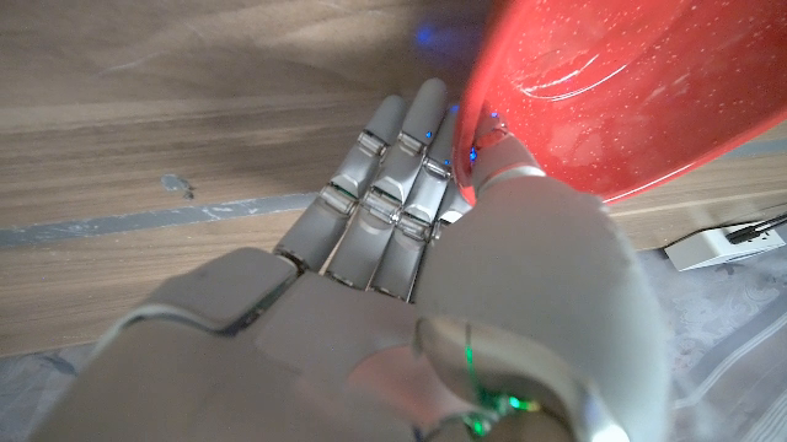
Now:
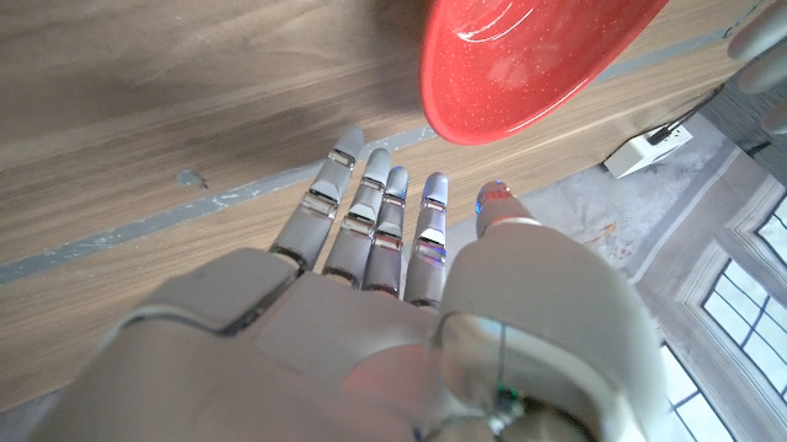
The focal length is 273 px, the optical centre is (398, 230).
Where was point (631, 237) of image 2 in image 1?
[689, 346]
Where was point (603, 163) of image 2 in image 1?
[662, 250]
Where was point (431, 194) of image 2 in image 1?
moved
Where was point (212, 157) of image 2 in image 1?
[203, 166]
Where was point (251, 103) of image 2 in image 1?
[252, 115]
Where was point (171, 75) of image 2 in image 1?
[154, 66]
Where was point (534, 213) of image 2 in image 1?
hidden
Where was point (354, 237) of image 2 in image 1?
moved
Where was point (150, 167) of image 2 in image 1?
[130, 164]
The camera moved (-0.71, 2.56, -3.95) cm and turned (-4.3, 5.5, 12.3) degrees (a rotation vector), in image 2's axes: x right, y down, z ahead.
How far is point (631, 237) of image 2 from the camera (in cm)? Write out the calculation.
In image 1: (689, 346)
Lens distortion: small, but non-square pixels can throw off triangulation
Depth by eye ≈ 52.2 cm
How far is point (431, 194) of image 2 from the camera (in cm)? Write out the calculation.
In image 1: it moved, so can't triangulate
Depth by eye ≈ 14.5 cm
